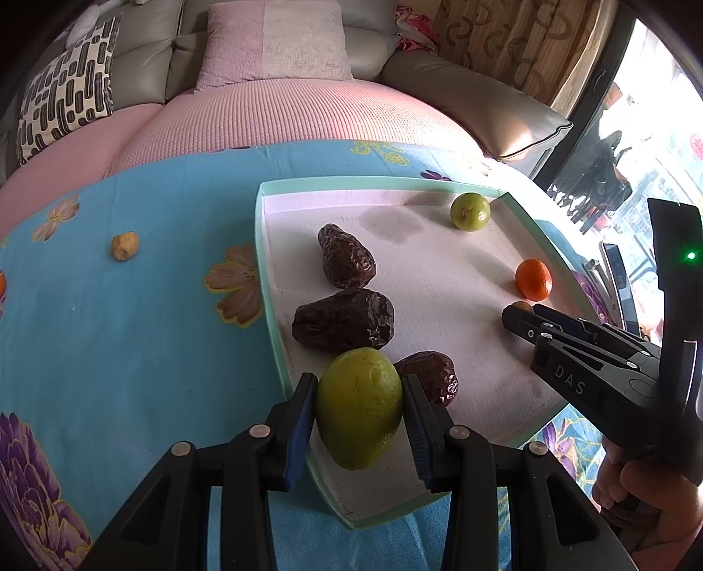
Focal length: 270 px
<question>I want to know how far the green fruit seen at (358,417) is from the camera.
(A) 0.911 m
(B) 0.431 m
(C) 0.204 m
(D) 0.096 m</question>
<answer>D</answer>
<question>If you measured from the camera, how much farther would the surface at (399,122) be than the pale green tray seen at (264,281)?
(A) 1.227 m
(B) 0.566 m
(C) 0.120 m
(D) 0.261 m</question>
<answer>D</answer>
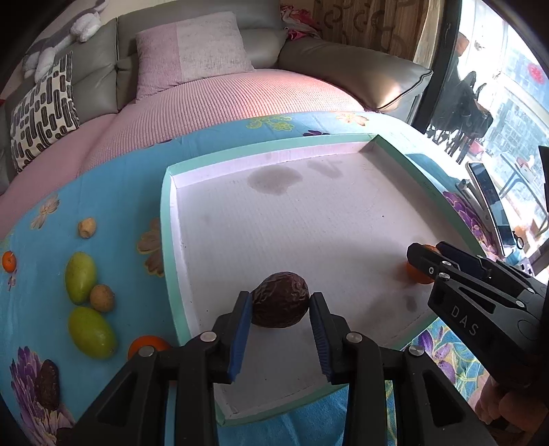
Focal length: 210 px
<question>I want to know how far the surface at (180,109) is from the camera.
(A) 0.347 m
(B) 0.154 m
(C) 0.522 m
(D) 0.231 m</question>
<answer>A</answer>
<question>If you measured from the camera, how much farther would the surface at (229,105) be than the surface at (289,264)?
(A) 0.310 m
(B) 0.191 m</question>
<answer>B</answer>
